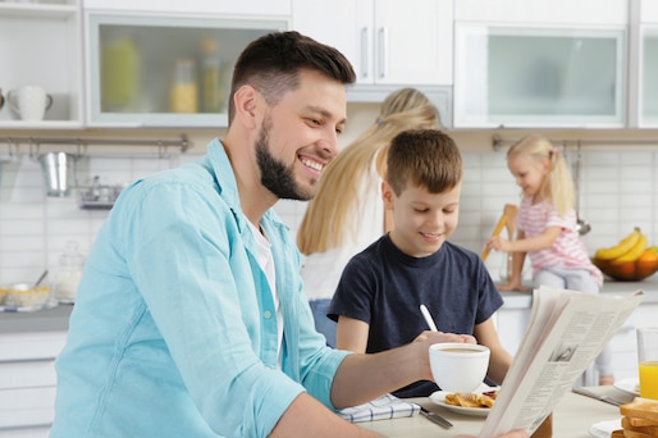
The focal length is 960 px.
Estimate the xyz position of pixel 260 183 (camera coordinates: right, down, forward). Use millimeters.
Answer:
(-115, -59, 1626)

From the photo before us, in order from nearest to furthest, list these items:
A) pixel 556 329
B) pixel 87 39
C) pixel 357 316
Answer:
pixel 556 329 < pixel 357 316 < pixel 87 39

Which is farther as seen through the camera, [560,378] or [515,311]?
[515,311]

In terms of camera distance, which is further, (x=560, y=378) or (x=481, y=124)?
(x=481, y=124)

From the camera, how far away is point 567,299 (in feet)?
3.59

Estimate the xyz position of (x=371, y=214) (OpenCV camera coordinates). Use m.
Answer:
(0.13, -0.01, 3.03)

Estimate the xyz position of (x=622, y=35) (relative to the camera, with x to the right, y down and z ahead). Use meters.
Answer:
(1.16, -0.72, 3.79)

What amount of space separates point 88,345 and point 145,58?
2.14 metres

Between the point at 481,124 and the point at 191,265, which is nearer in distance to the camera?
the point at 191,265

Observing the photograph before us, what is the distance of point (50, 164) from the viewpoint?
351 centimetres

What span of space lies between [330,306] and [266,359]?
2.25 feet

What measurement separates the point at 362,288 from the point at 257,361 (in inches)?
38.1

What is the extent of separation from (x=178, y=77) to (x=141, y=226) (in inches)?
85.8

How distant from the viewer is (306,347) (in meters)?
1.80

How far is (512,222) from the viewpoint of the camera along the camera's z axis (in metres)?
3.87

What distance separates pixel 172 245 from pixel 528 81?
2687 mm

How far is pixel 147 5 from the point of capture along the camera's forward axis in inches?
132

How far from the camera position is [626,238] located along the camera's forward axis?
156 inches

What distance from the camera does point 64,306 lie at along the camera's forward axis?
10.9 feet

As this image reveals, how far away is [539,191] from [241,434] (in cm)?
261

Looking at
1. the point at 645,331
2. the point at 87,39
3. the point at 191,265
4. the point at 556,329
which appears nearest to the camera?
the point at 556,329

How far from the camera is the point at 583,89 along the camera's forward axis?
378 centimetres

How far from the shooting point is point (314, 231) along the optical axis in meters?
3.09
